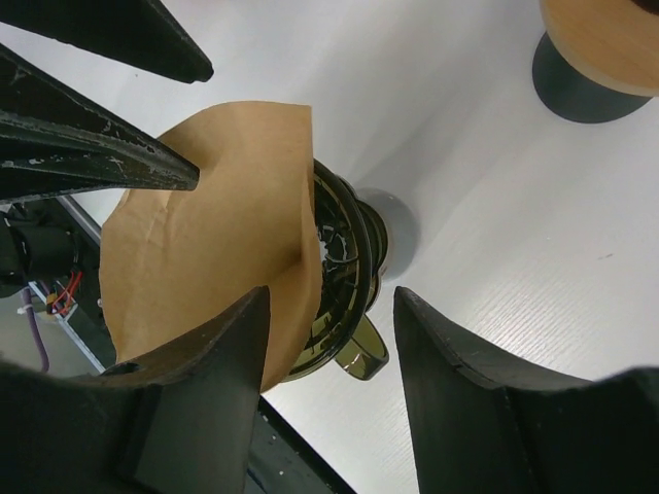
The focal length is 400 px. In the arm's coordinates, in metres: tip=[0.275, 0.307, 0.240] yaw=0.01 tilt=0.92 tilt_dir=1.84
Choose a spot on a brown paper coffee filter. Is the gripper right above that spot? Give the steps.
Brown paper coffee filter: at (183, 252)
Spot straight below the gripper: (344, 284)
Offset right in the picture ≈ -0.060 m
Offset up in the picture ≈ 0.015 m
Picture right, in the arm's axes = (cos(yaw), sin(yaw)) = (cos(0.01), sin(0.01)) = (1.000, 0.010)
Picture up, in the arm's axes = (-sin(yaw), cos(yaw)) = (-0.010, 1.000)
Move = offset right × picture right + offset up × picture up = -0.060 × (1.000, 0.010) + 0.015 × (-0.010, 1.000) = (-0.060, 0.014) m
Goal = tip + move = (0.275, 0.307) + (-0.060, 0.014) = (0.215, 0.321) m
Length of the move = √((-0.060)² + 0.014²) = 0.062 m
Lined up (within 0.02 m)? 0.062 ≥ 0.02, so no
